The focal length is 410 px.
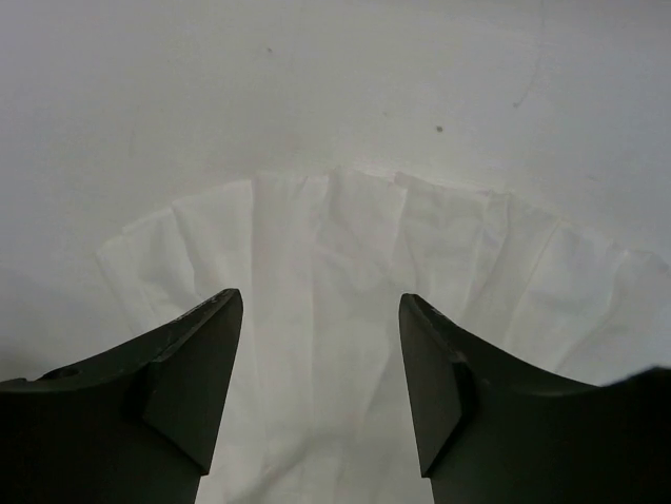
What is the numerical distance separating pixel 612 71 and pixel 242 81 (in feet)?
1.199

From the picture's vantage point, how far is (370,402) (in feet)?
1.255

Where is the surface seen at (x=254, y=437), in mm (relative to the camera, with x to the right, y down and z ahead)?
(-80, 182, 402)

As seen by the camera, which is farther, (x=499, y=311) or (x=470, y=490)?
(x=499, y=311)

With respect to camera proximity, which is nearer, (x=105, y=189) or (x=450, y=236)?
(x=450, y=236)

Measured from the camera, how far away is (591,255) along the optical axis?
36.0cm

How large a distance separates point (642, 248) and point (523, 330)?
0.409ft

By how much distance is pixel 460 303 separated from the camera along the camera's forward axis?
37.5cm

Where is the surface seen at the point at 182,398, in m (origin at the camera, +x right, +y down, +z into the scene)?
(-0.037, 0.035, 0.098)

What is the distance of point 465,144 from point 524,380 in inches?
13.99

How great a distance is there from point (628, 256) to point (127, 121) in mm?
535

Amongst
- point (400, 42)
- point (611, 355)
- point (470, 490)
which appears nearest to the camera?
point (470, 490)

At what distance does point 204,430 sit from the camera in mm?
114

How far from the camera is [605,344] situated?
0.346 m

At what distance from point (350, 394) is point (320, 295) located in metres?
0.098

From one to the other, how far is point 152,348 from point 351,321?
1.016 ft

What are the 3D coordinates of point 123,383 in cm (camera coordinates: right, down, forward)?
(-3.8, 2.3, 7.3)

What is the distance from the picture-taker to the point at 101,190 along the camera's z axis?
476mm

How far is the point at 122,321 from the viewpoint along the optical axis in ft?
1.476

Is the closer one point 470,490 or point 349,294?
point 470,490

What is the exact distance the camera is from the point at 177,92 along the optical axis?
469mm

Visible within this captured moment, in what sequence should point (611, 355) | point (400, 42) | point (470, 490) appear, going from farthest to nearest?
point (400, 42), point (611, 355), point (470, 490)

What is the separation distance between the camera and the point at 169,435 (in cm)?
9.0
